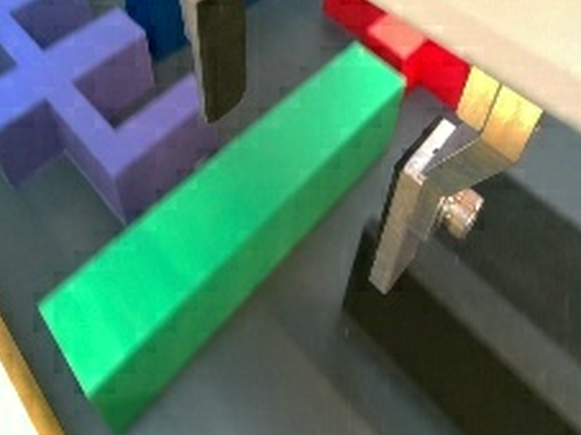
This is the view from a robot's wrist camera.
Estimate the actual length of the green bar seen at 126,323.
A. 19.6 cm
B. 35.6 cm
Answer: A.
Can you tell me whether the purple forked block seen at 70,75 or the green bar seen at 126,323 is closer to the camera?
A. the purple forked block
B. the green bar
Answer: B.
